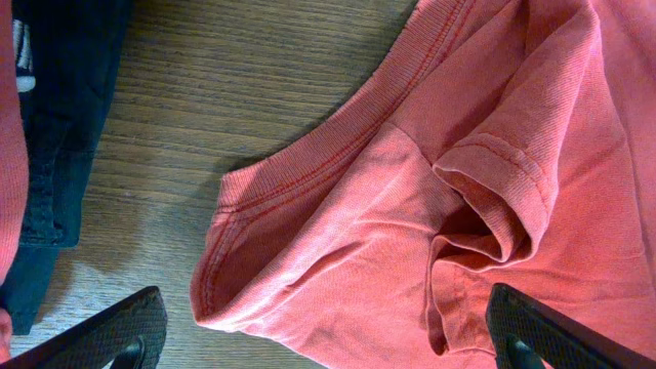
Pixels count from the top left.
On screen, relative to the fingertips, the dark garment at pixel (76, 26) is higher.
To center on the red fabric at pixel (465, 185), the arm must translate right.
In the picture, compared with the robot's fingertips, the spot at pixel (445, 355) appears lower.
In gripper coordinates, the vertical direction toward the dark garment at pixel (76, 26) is up.
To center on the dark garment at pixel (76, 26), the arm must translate left.
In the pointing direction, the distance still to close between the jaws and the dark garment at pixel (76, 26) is 5.2 cm.
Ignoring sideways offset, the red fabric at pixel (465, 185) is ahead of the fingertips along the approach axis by 4.6 cm.
